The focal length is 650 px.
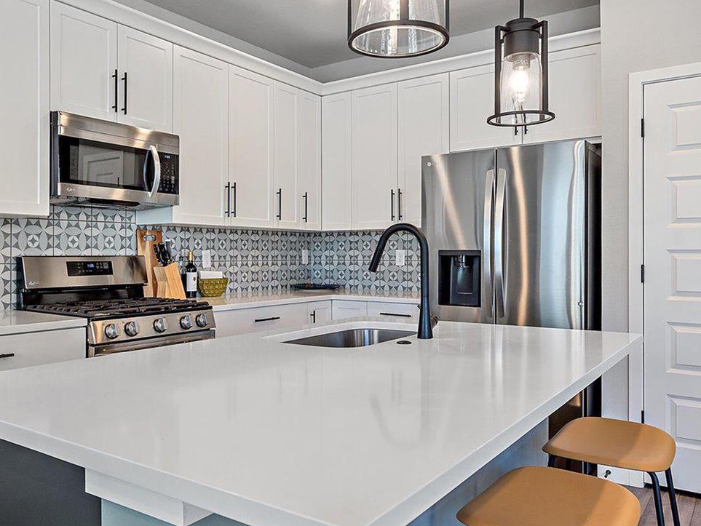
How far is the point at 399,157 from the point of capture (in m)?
4.41

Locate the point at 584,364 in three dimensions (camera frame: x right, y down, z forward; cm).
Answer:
(56, 25, 161)

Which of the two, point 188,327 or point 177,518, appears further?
point 188,327

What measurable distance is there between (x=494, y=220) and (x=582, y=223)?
0.44 meters

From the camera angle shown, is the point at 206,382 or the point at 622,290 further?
the point at 622,290

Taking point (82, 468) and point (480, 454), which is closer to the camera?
point (480, 454)

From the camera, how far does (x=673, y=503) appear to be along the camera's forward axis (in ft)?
6.52

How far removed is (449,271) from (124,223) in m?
1.86

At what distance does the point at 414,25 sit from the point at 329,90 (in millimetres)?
3449

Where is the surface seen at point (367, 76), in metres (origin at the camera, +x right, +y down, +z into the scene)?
(0.11, -1.27, 4.53)

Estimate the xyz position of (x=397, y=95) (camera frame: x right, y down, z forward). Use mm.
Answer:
(304, -1111, 4425)

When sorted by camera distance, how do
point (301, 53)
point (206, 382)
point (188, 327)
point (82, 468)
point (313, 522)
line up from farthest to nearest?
point (301, 53), point (188, 327), point (206, 382), point (82, 468), point (313, 522)

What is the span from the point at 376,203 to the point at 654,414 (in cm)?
212

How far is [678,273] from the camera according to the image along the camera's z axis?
3195 millimetres

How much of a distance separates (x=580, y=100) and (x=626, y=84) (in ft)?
1.34

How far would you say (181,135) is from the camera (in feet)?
11.8

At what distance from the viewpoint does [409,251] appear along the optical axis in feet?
15.5

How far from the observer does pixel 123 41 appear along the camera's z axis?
3.24 m

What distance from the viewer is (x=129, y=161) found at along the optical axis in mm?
3245

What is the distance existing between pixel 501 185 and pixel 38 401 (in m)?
2.87

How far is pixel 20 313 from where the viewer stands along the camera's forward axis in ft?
9.12

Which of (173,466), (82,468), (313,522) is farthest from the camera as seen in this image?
(82,468)

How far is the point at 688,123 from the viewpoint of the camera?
3.18 metres
